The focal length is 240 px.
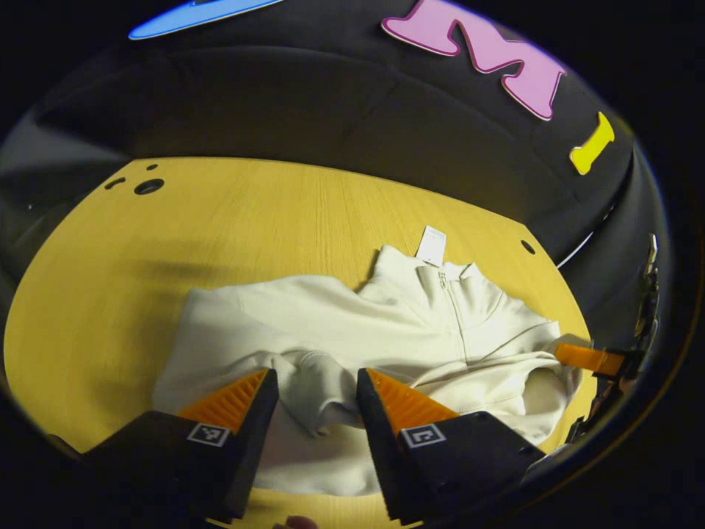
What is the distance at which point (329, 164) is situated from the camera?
409 millimetres

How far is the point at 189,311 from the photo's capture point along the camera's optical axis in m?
0.160

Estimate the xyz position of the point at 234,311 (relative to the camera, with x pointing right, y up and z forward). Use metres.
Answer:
(-0.098, -0.045, 0.176)

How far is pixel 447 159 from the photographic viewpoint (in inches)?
15.28

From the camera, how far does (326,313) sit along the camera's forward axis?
206 millimetres

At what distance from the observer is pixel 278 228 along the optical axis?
271 millimetres

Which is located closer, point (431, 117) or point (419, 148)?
point (431, 117)

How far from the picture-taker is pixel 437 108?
285mm

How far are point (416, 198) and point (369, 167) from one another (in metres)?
0.111

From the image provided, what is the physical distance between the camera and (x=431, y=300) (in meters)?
0.247

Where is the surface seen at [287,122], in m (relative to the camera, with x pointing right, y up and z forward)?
(-0.094, 0.263, 0.305)

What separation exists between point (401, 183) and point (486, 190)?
0.215 meters

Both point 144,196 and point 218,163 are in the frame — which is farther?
point 218,163

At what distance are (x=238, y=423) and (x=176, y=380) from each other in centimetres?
10.2

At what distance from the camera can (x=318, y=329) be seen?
0.638 feet

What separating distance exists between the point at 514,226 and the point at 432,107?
0.453 m

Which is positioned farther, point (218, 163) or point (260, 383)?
point (218, 163)

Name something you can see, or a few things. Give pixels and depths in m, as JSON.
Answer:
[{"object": "yellow wooden table", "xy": [157, 242], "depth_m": 0.199}, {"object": "black booth cloth", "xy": [289, 96], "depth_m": 0.259}, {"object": "cream zip-neck sweatshirt", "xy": [407, 322], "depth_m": 0.220}]
